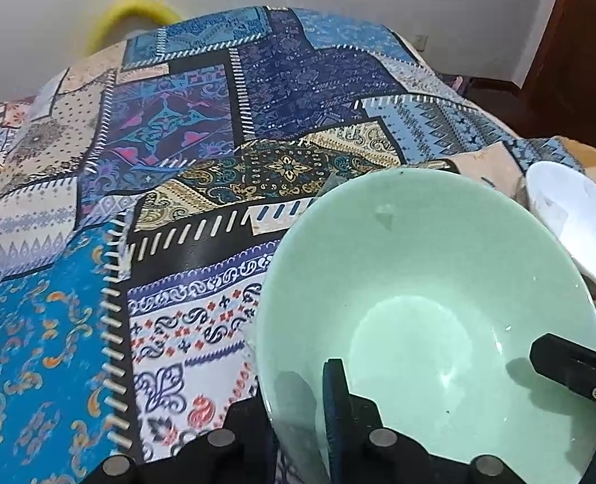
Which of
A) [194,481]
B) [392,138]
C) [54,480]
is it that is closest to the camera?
[194,481]

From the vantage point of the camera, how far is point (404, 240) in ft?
0.481

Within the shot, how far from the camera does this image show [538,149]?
0.276 meters

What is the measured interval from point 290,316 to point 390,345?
0.058 meters

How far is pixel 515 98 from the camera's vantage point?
1787 mm

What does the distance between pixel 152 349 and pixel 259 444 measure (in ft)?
0.393

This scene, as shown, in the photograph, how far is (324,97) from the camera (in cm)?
39.8

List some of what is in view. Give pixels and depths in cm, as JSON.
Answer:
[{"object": "patchwork cloth", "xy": [90, 270], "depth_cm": 20.1}]

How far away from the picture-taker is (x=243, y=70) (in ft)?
1.536

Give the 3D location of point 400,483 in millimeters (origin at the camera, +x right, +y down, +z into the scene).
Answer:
(21, 48, 55)

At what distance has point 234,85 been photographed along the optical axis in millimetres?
457

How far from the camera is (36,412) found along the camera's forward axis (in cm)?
13.8

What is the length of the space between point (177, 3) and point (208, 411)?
133.0 centimetres

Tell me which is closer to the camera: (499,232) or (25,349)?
(499,232)

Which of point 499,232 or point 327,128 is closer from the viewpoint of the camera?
point 499,232

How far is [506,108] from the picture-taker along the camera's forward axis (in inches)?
65.60

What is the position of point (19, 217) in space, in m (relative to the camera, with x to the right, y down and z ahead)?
(-0.313, -0.039, 0.298)

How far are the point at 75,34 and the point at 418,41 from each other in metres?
1.493
